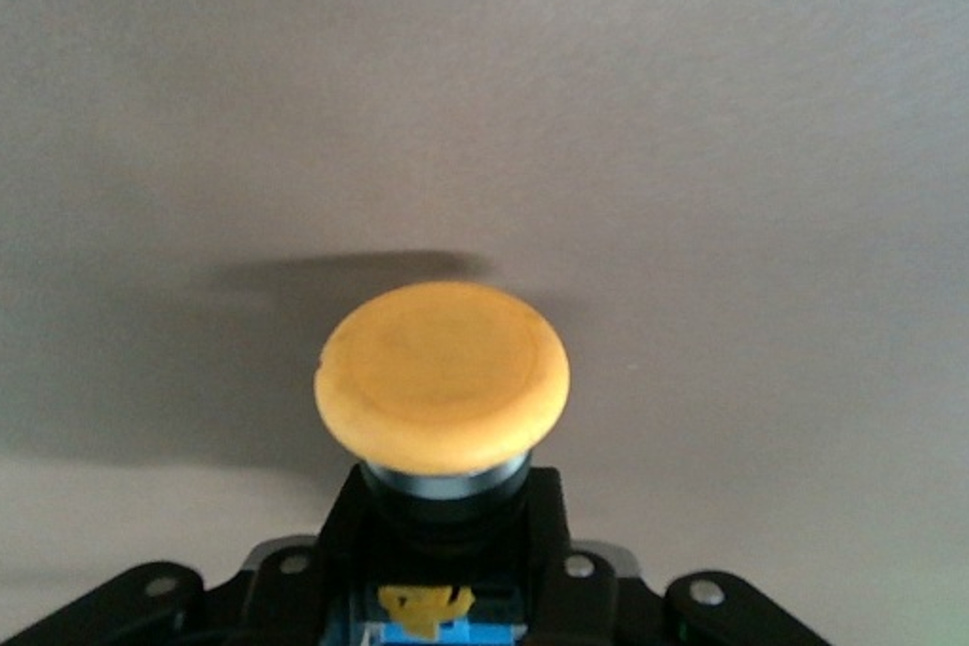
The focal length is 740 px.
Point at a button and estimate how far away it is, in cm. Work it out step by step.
Location: (441, 377)
Endpoints: (373, 298), (523, 478)
Apparent size = sqrt((523 - 373)^2 + (478 - 298)^2) = 234 px
Physical size ≈ 3.9 cm
Depth = focal length * physical size / apparent size = 740 * 3.9 / 234 = 12.3 cm
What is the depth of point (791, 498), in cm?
19.2
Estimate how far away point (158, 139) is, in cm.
11.7
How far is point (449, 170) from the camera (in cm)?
12.5
